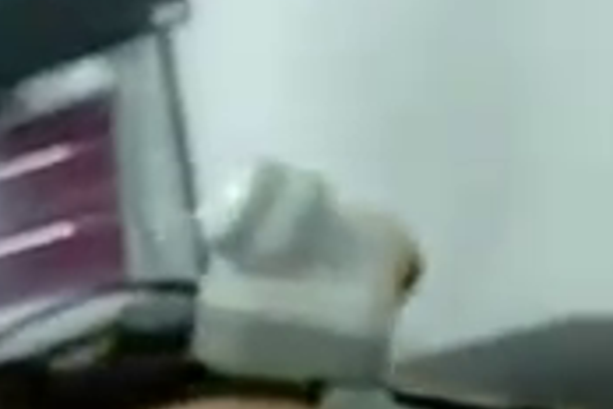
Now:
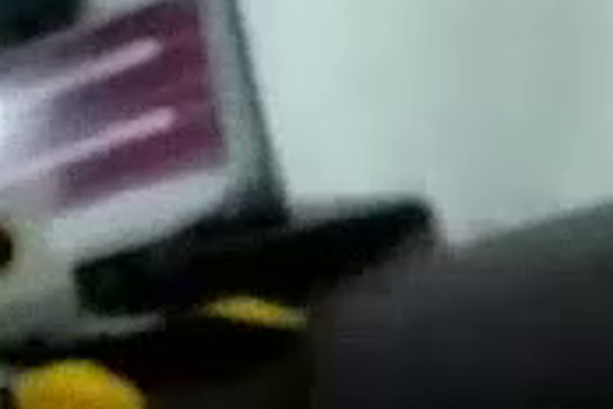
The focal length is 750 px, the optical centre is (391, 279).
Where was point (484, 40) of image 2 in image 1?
[412, 158]
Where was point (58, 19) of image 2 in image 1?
out of view
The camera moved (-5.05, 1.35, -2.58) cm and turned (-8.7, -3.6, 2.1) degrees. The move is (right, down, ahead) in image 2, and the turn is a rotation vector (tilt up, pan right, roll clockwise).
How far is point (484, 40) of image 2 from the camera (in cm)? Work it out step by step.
Match in image 1: (412, 158)
Lens distortion: too large to triangulate
Depth by eye ≈ 109.1 cm
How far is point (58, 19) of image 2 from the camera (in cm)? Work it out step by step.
Match in image 1: out of view, so can't triangulate
Depth by eye ≈ 80.9 cm
